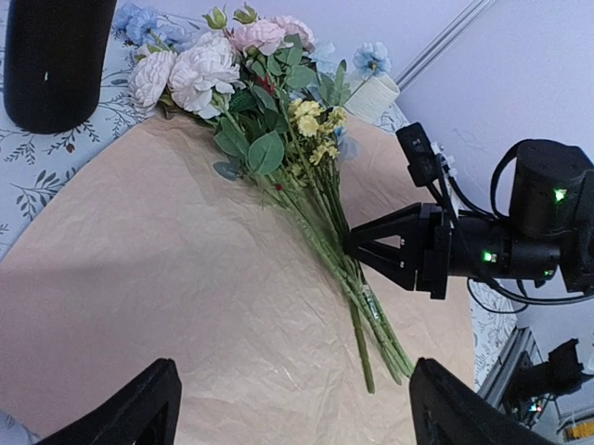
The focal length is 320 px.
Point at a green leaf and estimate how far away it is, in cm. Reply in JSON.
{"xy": [266, 150], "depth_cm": 27.6}
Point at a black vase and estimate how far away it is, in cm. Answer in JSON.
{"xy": [57, 37], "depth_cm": 14.9}
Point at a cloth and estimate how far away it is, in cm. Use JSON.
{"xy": [158, 257], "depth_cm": 22.5}
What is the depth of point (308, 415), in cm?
22.1
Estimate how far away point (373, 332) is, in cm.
29.9
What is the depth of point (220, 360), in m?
0.21
